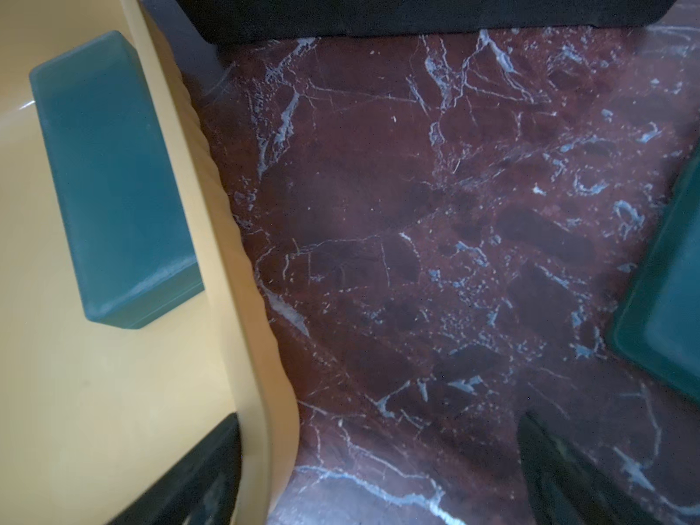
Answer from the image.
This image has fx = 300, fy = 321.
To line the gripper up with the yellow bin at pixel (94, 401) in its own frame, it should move 16.1 centimetres to the left and 5.3 centimetres down.
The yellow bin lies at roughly 16.5 centimetres from the camera.
